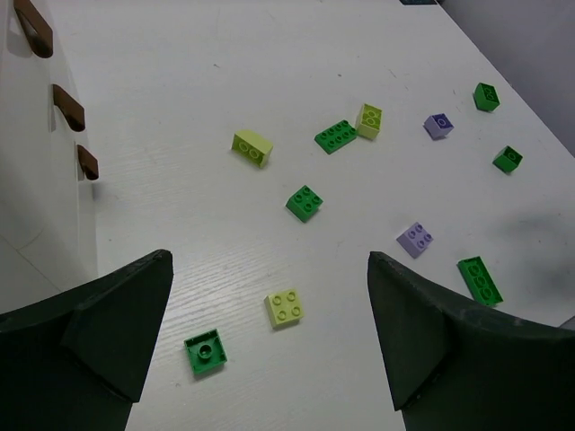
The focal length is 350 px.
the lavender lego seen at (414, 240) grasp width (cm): 4
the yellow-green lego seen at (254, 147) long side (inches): 2
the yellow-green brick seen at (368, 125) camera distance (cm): 52
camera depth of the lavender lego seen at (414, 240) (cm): 45
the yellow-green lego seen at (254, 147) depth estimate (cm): 43
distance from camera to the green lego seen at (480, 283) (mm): 450
